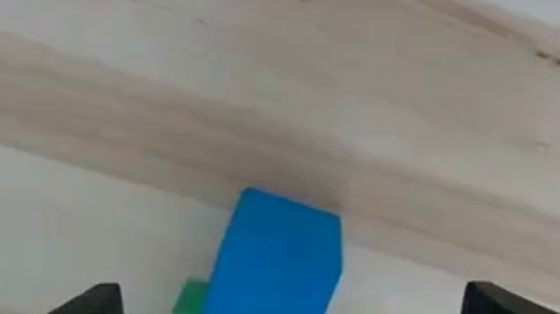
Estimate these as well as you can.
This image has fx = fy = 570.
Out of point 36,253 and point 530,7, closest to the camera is point 530,7.
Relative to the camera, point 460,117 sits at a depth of 0.154 metres.
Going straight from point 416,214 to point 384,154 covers 0.020 metres.
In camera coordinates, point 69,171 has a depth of 0.170 metres.
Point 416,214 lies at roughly 0.163 metres from the camera.
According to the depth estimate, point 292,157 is 0.162 metres from the camera.
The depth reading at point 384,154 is 0.159 metres.
